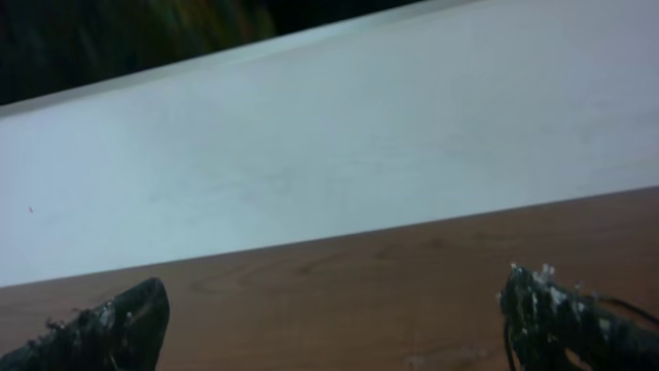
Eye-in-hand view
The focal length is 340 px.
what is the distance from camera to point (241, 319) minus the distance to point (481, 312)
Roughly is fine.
0.08 metres.
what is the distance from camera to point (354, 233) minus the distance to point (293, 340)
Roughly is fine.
0.24 metres.
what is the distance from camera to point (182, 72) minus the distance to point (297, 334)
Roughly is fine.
0.16 metres.
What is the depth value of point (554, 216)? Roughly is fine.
0.57 metres.
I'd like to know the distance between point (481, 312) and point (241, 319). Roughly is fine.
0.32 metres.
